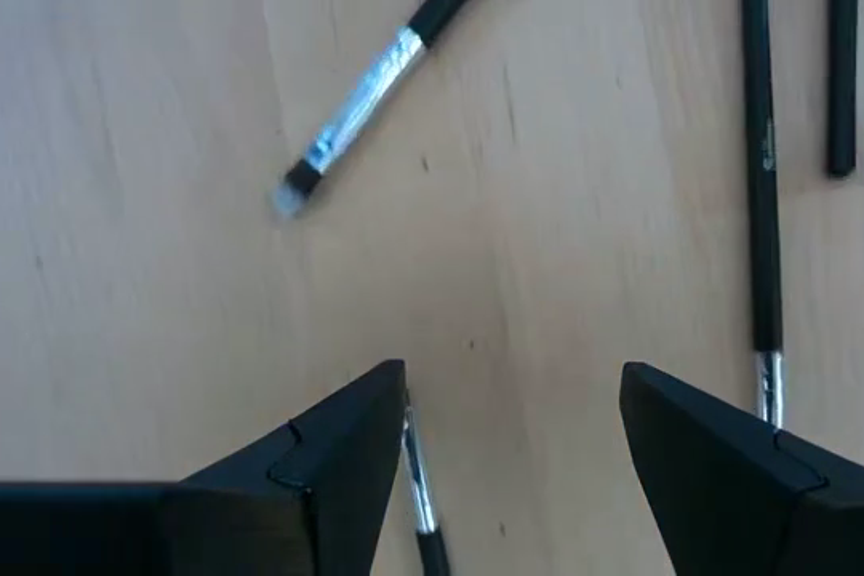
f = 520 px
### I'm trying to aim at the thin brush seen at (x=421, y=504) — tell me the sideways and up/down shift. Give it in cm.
left 2.1, down 3.8

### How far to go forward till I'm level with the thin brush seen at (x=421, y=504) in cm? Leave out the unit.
0.7

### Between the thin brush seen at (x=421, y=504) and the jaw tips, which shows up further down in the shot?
the thin brush seen at (x=421, y=504)

